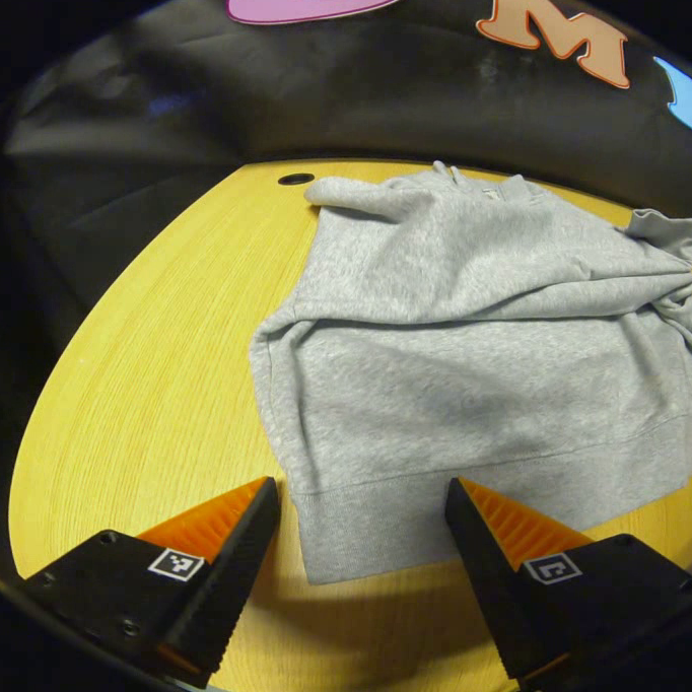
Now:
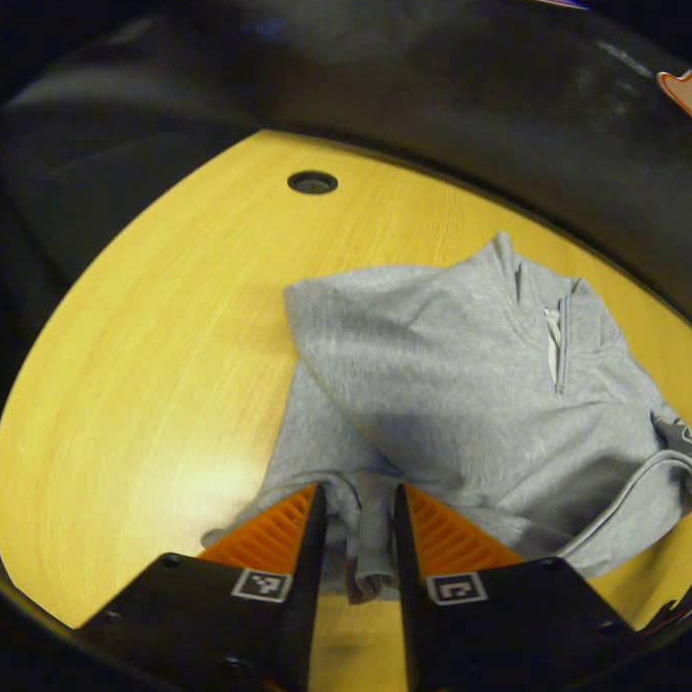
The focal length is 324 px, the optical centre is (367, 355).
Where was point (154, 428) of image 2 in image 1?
[226, 279]
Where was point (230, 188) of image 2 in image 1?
[246, 188]
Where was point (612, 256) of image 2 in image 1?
[536, 173]
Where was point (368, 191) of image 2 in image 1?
[339, 173]
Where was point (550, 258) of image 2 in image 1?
[483, 182]
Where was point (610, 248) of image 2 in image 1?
[530, 167]
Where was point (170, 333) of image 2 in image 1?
[231, 242]
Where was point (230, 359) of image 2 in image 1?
[277, 241]
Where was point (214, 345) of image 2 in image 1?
[264, 239]
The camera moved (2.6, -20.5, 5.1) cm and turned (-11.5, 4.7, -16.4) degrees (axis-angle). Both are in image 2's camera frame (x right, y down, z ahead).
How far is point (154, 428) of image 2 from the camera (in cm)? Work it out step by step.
Same point in image 1: (226, 279)
Lens distortion: too large to triangulate
Depth by eye ≈ 16.6 cm
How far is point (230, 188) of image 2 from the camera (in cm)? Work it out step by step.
Same point in image 1: (246, 188)
Lens distortion: too large to triangulate
Depth by eye ≈ 26.9 cm
